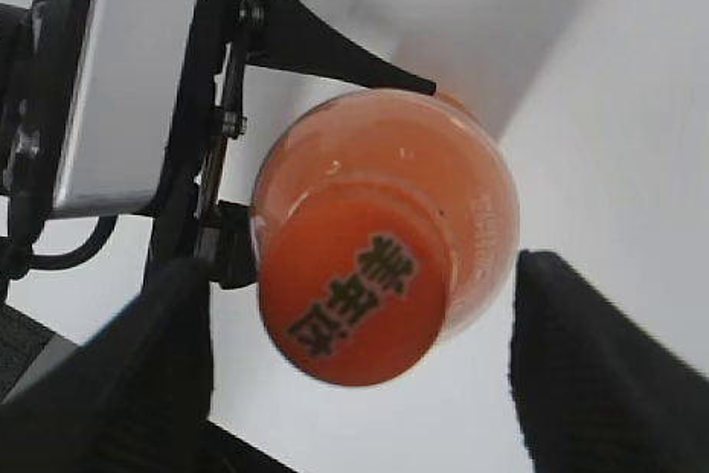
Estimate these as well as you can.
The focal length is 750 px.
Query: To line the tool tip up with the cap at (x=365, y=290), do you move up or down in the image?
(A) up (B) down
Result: (A)
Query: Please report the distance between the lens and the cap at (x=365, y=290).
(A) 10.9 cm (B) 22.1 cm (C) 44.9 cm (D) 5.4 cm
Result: (A)
